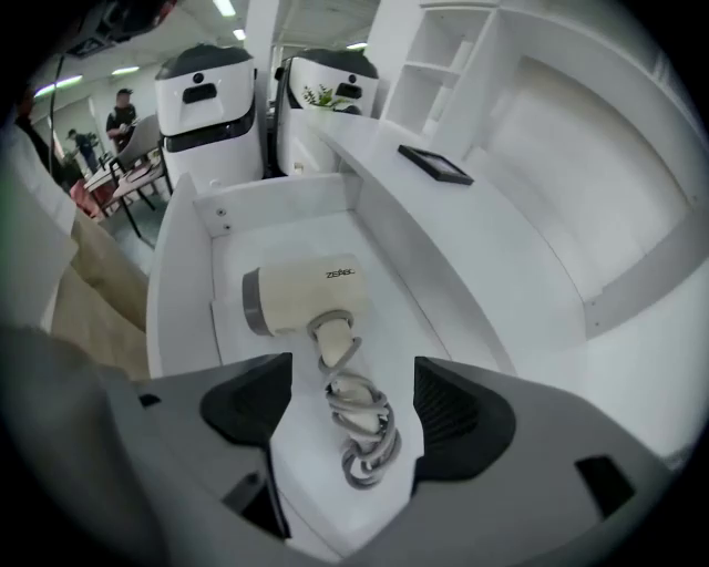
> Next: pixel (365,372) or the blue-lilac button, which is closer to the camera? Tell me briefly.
I can't spot any blue-lilac button.
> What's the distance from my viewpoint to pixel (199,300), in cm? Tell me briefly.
I'd estimate 15 centimeters.
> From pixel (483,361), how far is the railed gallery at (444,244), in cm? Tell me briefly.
I don't see any railed gallery in this image.
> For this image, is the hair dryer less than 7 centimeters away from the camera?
no
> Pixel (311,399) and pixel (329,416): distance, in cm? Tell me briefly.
Around 3 centimeters.
